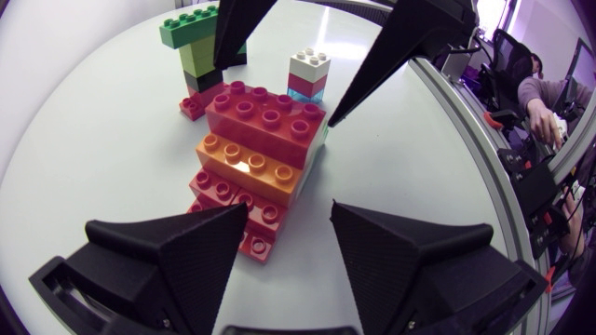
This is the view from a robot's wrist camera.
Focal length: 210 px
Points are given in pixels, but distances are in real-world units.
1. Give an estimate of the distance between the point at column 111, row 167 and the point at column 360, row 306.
243 mm
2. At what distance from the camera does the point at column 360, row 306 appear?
76 mm
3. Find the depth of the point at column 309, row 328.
103 mm
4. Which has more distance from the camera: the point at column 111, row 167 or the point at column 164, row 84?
The point at column 164, row 84
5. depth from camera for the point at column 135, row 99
232 mm
